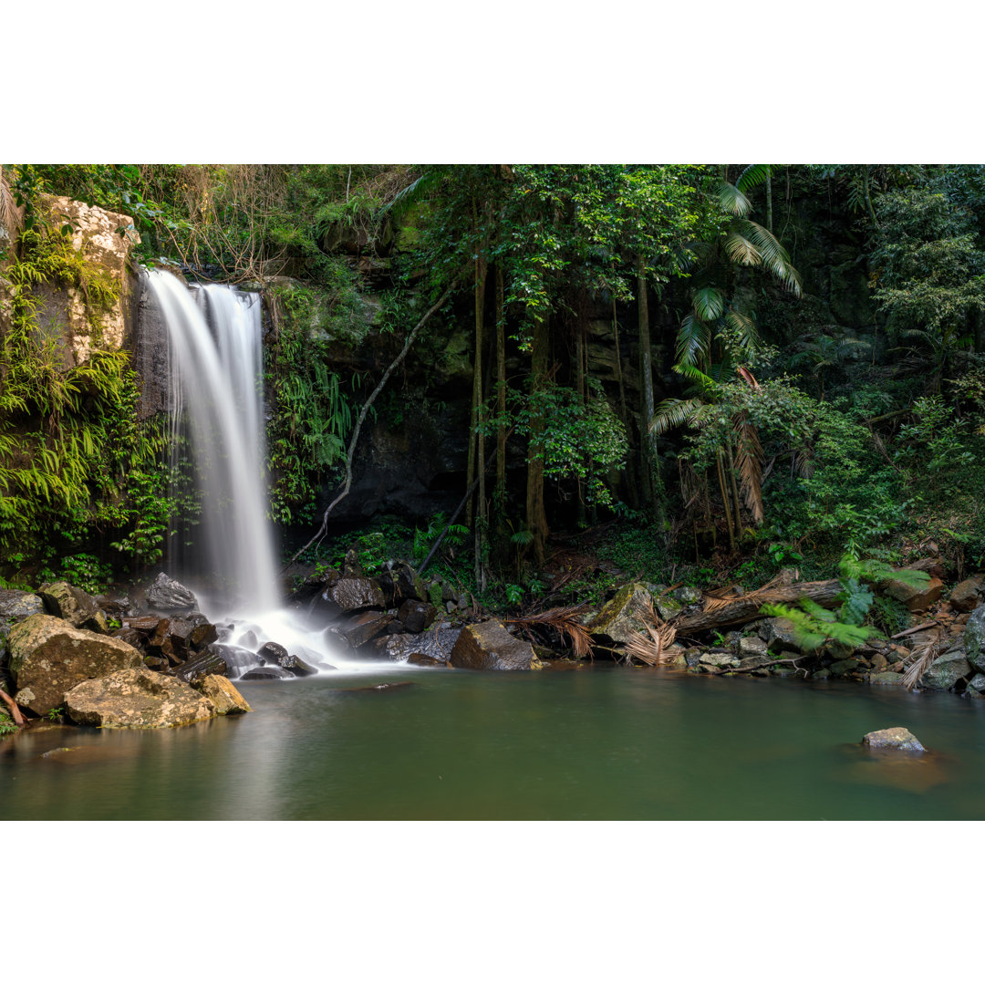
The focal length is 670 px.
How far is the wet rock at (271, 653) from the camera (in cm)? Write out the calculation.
Endpoints: (259, 647), (283, 663)
Physical span ≈ 35.5 cm
Span in pixels = √((283 - 259)² + (663 - 647)²) = 29 px
Distance = focal length × physical span / span in pixels = 670 × 35.5 / 29 = 820.2 cm
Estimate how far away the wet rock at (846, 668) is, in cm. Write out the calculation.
Endpoints: (830, 671), (859, 663)
Physical span ≈ 36.3 cm
Span in pixels = √((859 - 830)² + (671 - 663)²) = 30 px
Distance = focal length × physical span / span in pixels = 670 × 36.3 / 30 = 810.7 cm
